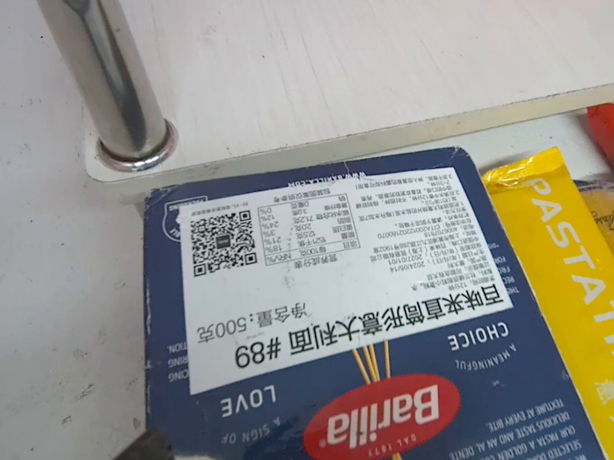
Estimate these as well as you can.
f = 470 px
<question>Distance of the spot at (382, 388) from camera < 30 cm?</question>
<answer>Yes</answer>
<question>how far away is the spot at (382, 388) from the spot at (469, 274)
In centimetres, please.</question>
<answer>5.4 cm</answer>
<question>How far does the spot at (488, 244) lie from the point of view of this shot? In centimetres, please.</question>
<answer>18.4 cm</answer>
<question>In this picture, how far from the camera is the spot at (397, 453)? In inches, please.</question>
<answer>5.8 in</answer>
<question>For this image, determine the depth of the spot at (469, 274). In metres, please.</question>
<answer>0.177 m</answer>
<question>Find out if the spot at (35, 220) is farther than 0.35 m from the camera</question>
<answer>No</answer>
